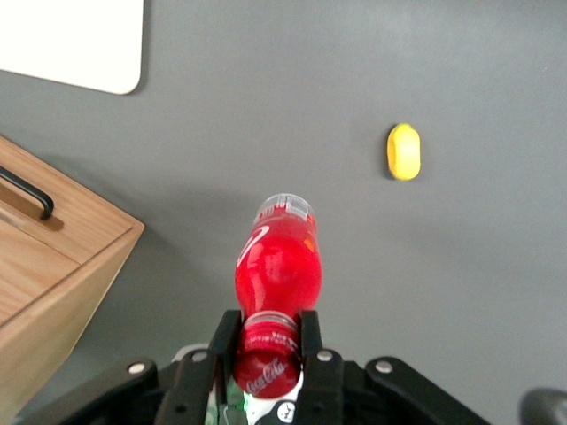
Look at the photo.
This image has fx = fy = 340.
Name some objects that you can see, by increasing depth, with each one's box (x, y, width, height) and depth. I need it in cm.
wooden drawer box: [0, 136, 144, 288]; 40.8 cm
yellow oval object: [387, 123, 34, 58]; 50.2 cm
white rectangular board: [0, 0, 144, 95]; 50.2 cm

